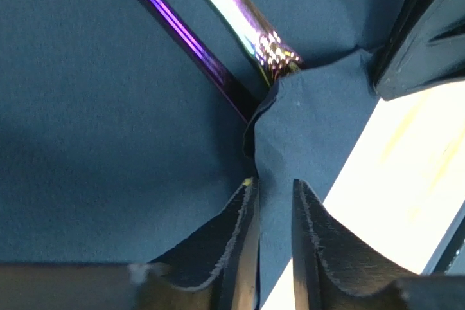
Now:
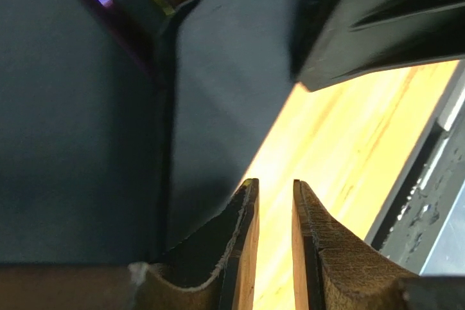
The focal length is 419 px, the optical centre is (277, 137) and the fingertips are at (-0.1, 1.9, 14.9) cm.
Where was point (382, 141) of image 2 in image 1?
[449, 166]
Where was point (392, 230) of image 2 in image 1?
[458, 253]
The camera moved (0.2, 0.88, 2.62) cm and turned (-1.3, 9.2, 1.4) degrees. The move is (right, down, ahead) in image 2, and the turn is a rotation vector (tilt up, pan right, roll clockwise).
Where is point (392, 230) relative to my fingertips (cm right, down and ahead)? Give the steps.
In image 1: (458, 253)
Lens distortion: small
Without the rotation = (458, 253) rotated by (1.3, -9.2, -1.4) degrees = (384, 234)
Disparity in x = 384 - 392 = -8 px, too small to triangulate
Depth ≈ 33.8 cm
Right of the camera = (x - centre x) · depth / focal length = (392 - 277) · 33.8 / 419 = 9.3 cm
Down from the camera = (y - centre y) · depth / focal length = (230 - 137) · 33.8 / 419 = 7.5 cm
From the fingertips = (right, down, depth) - fingertips = (9.3, 7.5, 33.8) - (-0.1, 1.9, 14.9) = (9.4, 5.6, 18.9) cm
Between the fingers? no
